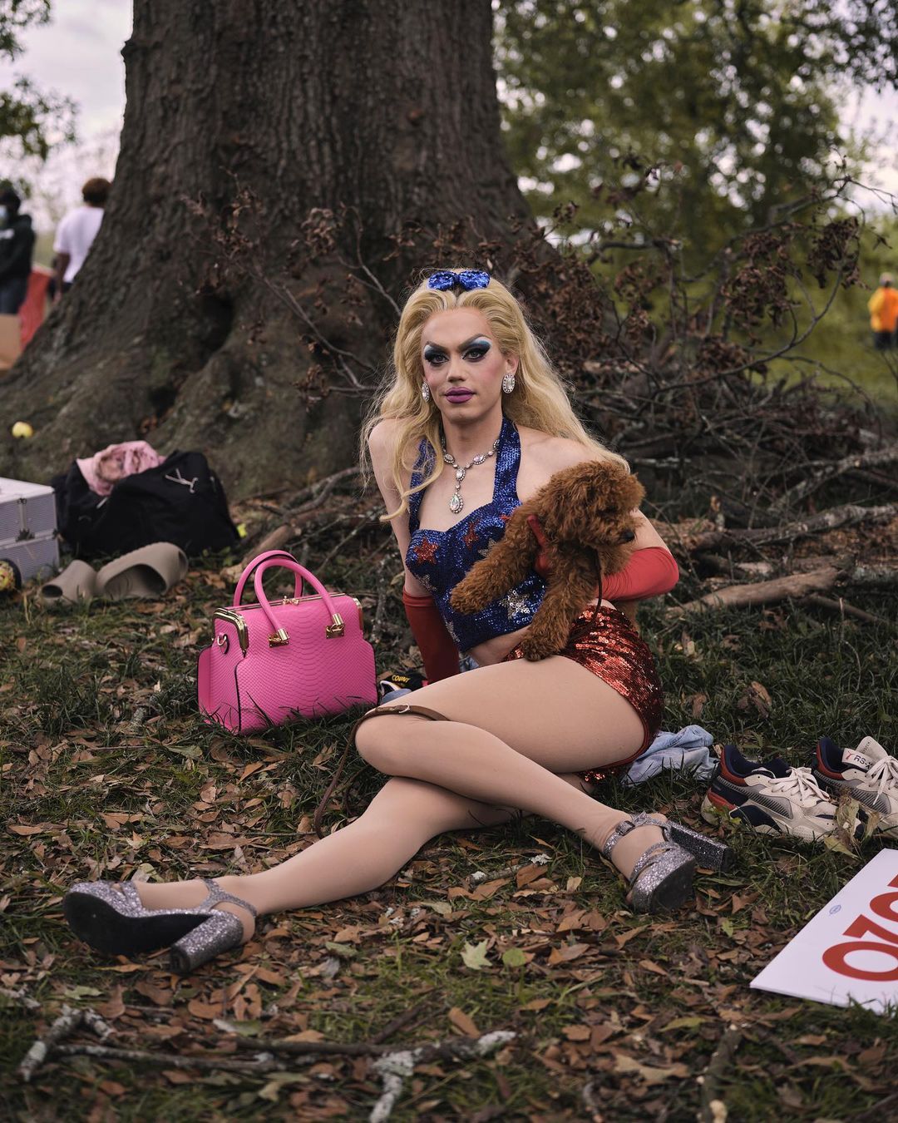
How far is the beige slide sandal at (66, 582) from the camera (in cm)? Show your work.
Edges: (40, 588), (94, 588)
Real span ≈ 26.8 cm
Span in pixels = 94 − 40 = 54 px
Focal length ≈ 1090 px
Distance from the camera = focal length × real span / span in pixels = 1090 × 26.8 / 54 = 541.0 cm
